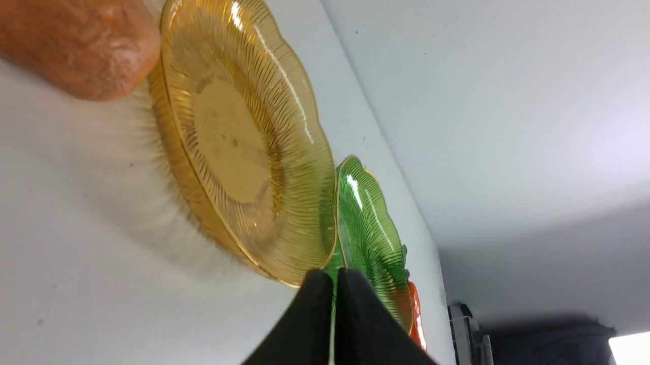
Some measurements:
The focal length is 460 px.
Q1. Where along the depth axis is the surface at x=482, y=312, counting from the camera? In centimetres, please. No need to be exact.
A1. around 134 centimetres

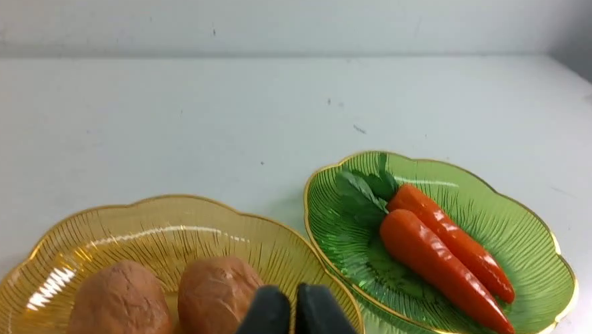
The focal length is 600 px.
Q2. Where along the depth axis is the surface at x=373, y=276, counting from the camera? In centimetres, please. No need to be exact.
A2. around 53 centimetres

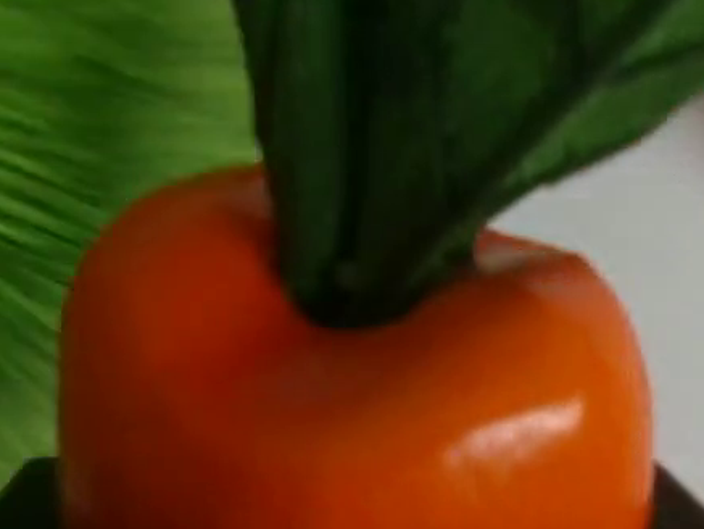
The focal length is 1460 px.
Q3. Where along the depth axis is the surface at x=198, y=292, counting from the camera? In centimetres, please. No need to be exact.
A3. around 8 centimetres

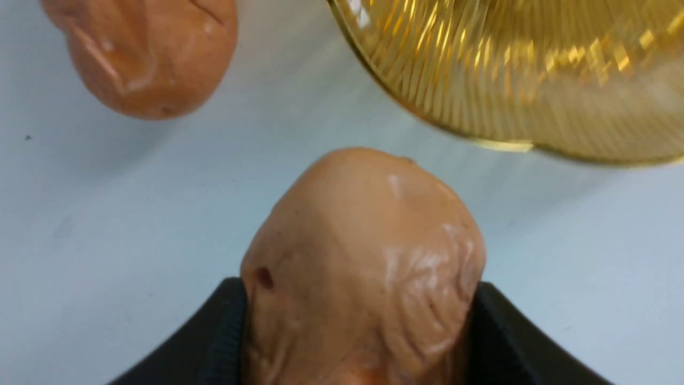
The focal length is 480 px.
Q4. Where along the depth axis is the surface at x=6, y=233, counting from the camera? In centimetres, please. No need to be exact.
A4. around 25 centimetres

